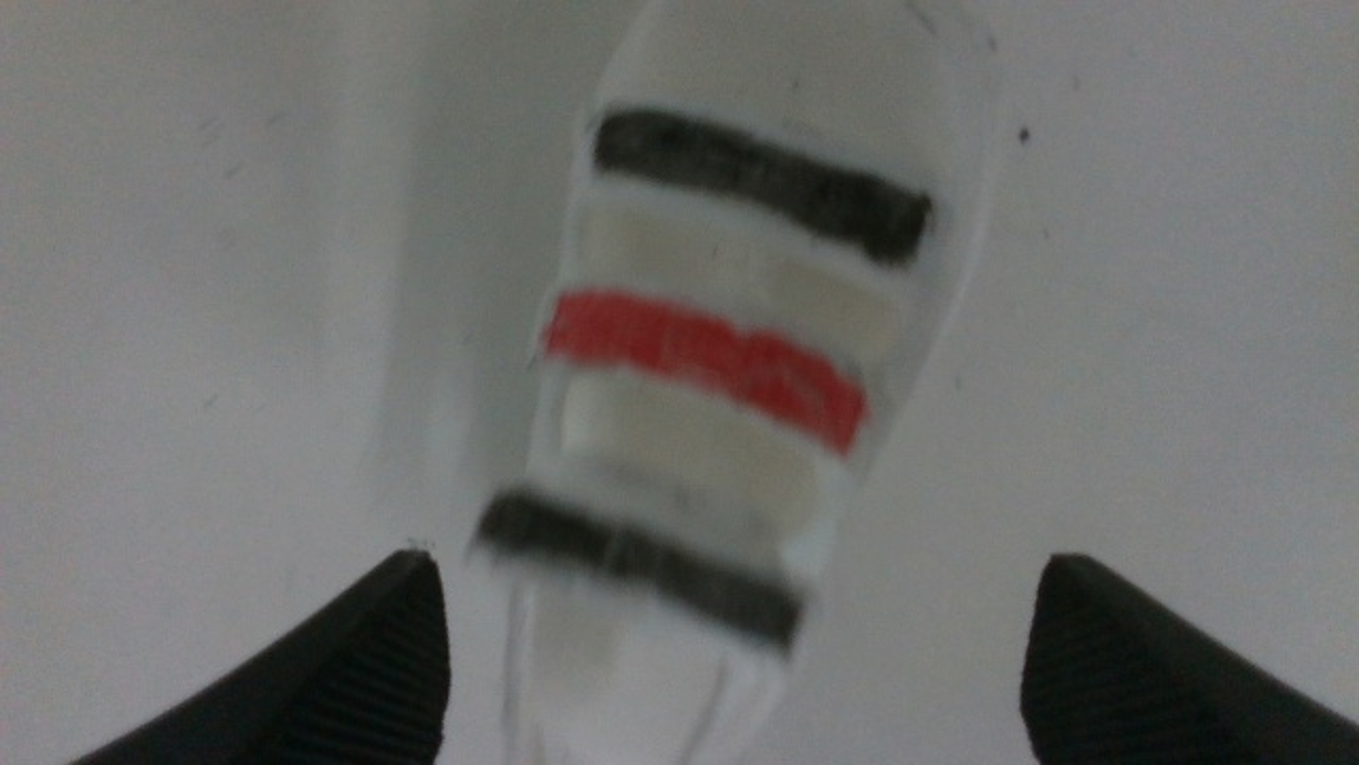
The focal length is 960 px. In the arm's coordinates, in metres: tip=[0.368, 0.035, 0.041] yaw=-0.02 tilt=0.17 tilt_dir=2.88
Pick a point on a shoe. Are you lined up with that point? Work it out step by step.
Shoe: pixel (733, 362)
Where the gripper would land: (724, 646)
Gap right in the picture ≈ 0.000 m
Gap up in the picture ≈ 0.037 m
Picture right, in the arm's axes = (cos(yaw), sin(yaw)) = (cos(-0.02), sin(-0.02)) = (1.000, -0.020)
Picture up, in the arm's axes = (-sin(yaw), cos(yaw)) = (0.020, 1.000)
Move = gap right * picture right + gap up * picture up = 0.000 * (1.000, -0.020) + 0.037 * (0.020, 1.000) = (0.001, 0.037) m
New position = tip + move = (0.368, 0.035) + (0.001, 0.037) = (0.369, 0.072) m
Distance to move = sqrt(0.001^2 + 0.037^2) = 0.037 m
Lined up (within 0.02 m)? 0.037 >= 0.02, so no
